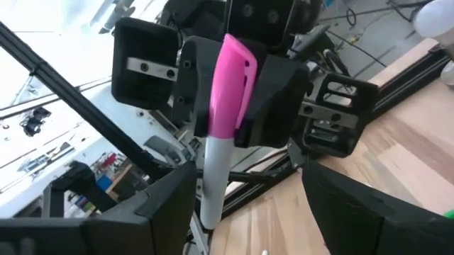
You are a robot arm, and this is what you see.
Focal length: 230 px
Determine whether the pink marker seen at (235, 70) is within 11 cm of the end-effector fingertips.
Yes.
